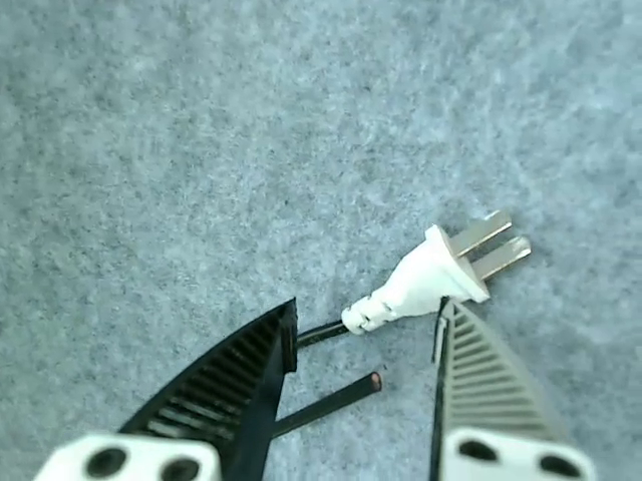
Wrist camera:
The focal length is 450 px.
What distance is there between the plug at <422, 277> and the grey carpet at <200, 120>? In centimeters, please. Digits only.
7.5
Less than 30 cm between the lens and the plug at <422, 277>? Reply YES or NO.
YES
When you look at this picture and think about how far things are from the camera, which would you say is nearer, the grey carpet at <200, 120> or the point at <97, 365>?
grey carpet at <200, 120>
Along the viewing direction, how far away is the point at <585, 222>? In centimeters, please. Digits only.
11.6
